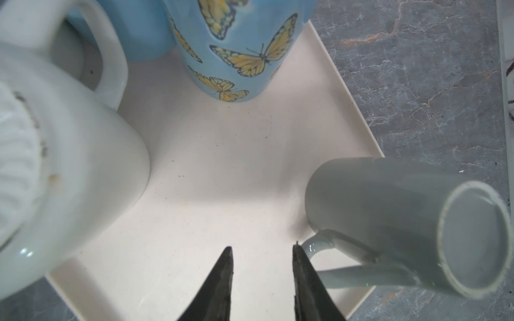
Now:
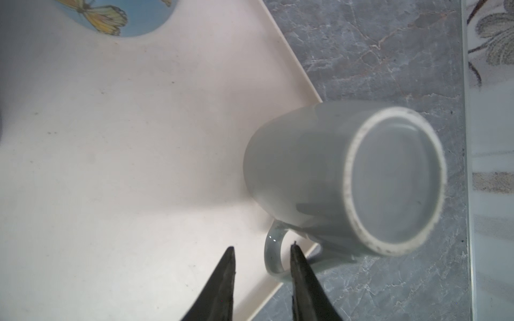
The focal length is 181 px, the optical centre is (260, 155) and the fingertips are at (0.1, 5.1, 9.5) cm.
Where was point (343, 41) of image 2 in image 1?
[397, 100]
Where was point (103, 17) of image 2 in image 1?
[233, 95]
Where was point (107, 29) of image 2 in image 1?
[227, 99]
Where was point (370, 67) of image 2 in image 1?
[421, 122]
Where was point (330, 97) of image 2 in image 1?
[387, 149]
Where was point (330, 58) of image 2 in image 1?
[387, 115]
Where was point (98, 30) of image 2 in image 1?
[220, 99]
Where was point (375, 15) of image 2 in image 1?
[425, 77]
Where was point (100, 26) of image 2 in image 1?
[225, 98]
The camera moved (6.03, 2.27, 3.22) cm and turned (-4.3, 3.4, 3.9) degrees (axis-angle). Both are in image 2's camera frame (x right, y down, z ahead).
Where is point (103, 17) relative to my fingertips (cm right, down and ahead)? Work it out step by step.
In image 1: (233, 95)
Lens distortion: small
Corrected for the turn = (233, 95) rotated by (4.3, -3.4, -3.9) degrees = (216, 81)
Parallax in x = 216 − 103 = 113 px
Pixels from centre = 216 − 260 = -44 px
Depth = (focal length × move right − pixels from centre × move ahead) / parallax = (181 × 6.03 − (-44) × 3.22) / 113 = (1091.43 − (-141.68)) / 113 = 1233.11 / 113 = 10.9 cm
Right of the camera ≈ -9.5 cm
Down from the camera ≈ -7.8 cm
From the fingertips = (right, down, depth) − fingertips = (-9.5, -7.8, 10.9) − (0.1, 5.1, 9.5) = (-9.6, -12.9, 1.4) cm
Is that point where the fingertips would close? no
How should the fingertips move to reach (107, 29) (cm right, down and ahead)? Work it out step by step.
In image 1: (227, 99)
Lens distortion: small
Corrected for the turn = (227, 99) rotated by (4.3, -3.4, -3.9) degrees = (210, 86)
Parallax in x = 210 − 107 = 103 px
Pixels from centre = 210 − 260 = -50 px
Depth = (focal length × move right − pixels from centre × move ahead) / parallax = (181 × 6.03 − (-50) × 3.22) / 103 = (1091.43 − (-161)) / 103 = 1252.43 / 103 = 12.2 cm
Right of the camera ≈ -10.4 cm
Down from the camera ≈ -8.0 cm
From the fingertips = (right, down, depth) − fingertips = (-10.4, -8.0, 12.2) − (0.1, 5.1, 9.5) = (-10.5, -13.1, 2.7) cm
Is that point where the fingertips would close? no
